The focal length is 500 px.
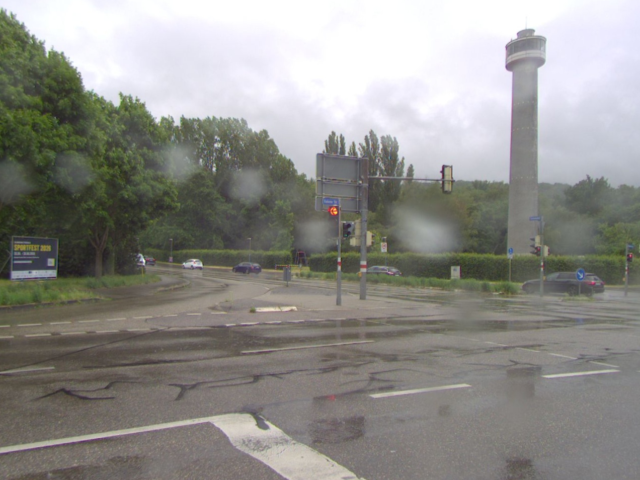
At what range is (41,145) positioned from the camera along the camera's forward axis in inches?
744

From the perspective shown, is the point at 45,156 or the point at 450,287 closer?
the point at 45,156

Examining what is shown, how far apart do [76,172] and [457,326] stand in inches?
729

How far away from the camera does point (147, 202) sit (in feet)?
96.7

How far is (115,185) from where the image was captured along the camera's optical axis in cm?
2836

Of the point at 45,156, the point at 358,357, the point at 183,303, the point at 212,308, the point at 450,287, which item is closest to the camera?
the point at 212,308

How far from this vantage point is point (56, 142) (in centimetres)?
1958

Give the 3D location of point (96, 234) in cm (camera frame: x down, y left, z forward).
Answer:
(-36, 1399, 2978)

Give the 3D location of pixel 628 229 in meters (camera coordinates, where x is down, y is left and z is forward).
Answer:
(-1.33, -43.23, 75.82)

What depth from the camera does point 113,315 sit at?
12.4 m

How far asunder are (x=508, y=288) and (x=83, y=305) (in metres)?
24.3

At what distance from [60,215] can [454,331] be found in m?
23.7

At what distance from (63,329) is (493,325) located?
9.87 metres

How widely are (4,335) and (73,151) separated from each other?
12.8 m

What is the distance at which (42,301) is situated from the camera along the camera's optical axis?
16.0 meters

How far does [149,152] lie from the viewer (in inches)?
1159

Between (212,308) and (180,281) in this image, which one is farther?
(180,281)

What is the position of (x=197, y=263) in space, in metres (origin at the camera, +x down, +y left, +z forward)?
(3.25, 17.86, 70.44)

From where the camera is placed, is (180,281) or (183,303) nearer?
(183,303)

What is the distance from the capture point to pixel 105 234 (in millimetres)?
36604

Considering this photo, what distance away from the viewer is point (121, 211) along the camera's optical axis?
33888mm

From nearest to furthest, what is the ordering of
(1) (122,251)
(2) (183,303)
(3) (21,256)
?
(2) (183,303), (3) (21,256), (1) (122,251)

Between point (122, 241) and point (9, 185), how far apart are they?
25.0m
